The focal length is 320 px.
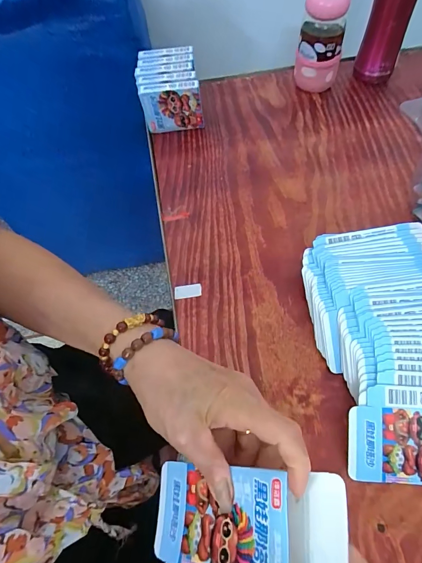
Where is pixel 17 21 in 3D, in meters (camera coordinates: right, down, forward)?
(-0.324, -0.441, 0.585)

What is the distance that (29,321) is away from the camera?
303 mm

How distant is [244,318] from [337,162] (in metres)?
0.29

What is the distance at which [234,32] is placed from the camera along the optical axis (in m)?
0.80

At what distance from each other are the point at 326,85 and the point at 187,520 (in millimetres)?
658

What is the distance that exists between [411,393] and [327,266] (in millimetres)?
147

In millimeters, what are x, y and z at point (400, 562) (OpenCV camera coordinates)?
(153, 227, 238)

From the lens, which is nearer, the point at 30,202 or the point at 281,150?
the point at 281,150

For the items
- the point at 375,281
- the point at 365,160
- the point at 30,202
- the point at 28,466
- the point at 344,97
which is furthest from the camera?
the point at 30,202

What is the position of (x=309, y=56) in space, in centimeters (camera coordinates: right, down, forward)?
(16.7, -37.3, 52.2)

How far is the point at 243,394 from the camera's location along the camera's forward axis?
20.9 centimetres

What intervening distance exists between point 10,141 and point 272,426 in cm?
80.5

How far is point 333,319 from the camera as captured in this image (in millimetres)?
315

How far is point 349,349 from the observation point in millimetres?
299

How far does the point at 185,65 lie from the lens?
1.741 feet

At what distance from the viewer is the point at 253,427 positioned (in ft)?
0.65

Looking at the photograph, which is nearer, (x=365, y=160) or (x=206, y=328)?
(x=206, y=328)

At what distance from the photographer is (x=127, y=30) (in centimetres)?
59.5

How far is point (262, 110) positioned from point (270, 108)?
15 millimetres

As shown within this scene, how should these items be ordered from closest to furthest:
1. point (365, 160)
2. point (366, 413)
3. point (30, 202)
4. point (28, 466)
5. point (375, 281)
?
point (28, 466)
point (366, 413)
point (375, 281)
point (365, 160)
point (30, 202)

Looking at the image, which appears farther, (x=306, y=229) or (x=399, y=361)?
(x=306, y=229)

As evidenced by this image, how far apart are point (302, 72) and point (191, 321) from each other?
473 mm

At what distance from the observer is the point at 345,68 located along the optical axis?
24.12 inches
